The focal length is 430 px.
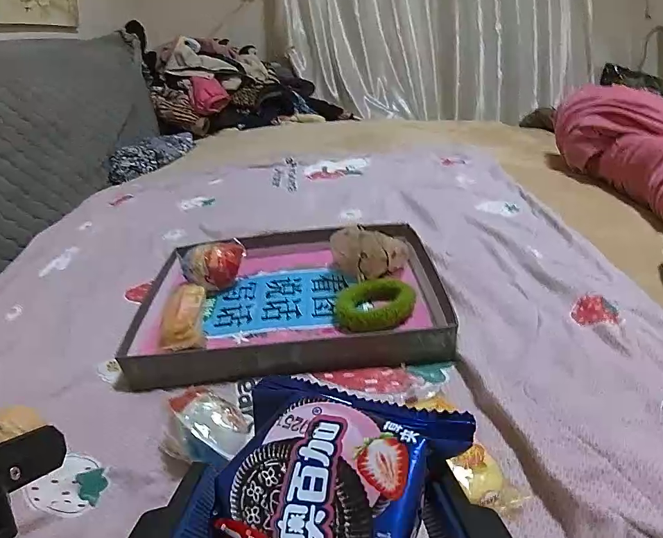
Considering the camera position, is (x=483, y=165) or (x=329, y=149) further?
(x=329, y=149)

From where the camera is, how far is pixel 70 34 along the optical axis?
54.22 inches

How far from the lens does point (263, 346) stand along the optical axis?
0.344 metres

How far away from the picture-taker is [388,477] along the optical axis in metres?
0.090

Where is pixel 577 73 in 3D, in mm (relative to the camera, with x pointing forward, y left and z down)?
(2537, -1771, -1548)

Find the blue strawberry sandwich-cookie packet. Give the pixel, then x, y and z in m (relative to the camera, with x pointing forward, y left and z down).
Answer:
[318,513], at (0.086, 0.003, 0.056)

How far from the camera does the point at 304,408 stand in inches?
4.36

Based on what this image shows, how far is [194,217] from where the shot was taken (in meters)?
0.699

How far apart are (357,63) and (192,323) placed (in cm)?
243.3

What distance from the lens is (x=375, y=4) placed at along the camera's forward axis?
2.262 metres

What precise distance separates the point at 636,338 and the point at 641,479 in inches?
7.14

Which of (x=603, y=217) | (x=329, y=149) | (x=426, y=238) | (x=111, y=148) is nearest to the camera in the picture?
(x=426, y=238)

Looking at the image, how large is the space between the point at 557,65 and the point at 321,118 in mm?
1873

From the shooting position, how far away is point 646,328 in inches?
13.95

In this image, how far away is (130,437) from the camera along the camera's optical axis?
0.947 ft

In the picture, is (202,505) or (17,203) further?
(17,203)

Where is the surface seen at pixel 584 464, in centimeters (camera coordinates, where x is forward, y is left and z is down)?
(22.5, -17.1, 12.1)

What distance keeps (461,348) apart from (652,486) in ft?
0.650
